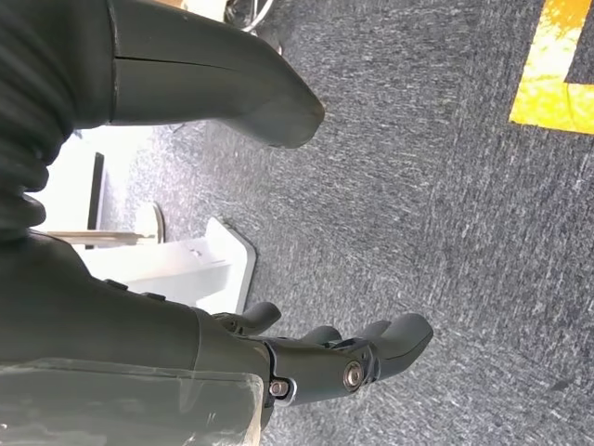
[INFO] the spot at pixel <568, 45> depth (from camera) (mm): 491
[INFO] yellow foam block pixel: Yellow foam block not found.
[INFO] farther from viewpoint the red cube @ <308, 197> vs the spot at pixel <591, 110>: No red cube in this image.
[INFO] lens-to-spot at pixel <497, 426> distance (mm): 539
